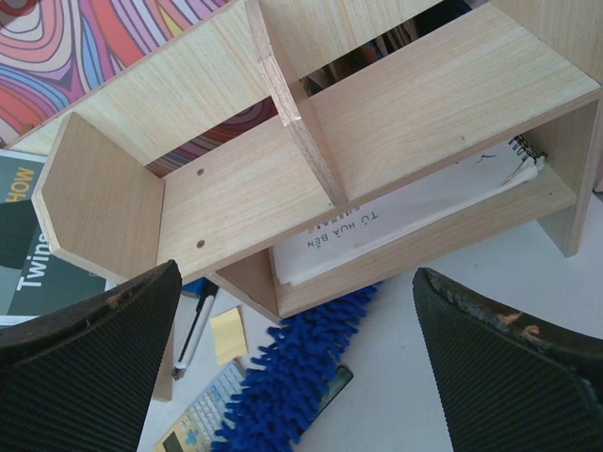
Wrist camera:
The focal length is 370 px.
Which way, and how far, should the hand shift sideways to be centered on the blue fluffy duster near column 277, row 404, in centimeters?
I'd say 2.2 centimeters to the left.

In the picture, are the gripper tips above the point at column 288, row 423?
Yes.

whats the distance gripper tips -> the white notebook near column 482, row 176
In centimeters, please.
About 29.0 centimeters.

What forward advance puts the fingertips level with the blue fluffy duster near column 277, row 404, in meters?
About 0.021 meters along the axis.

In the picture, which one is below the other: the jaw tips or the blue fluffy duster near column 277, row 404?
The blue fluffy duster near column 277, row 404 appears below the jaw tips in the picture.

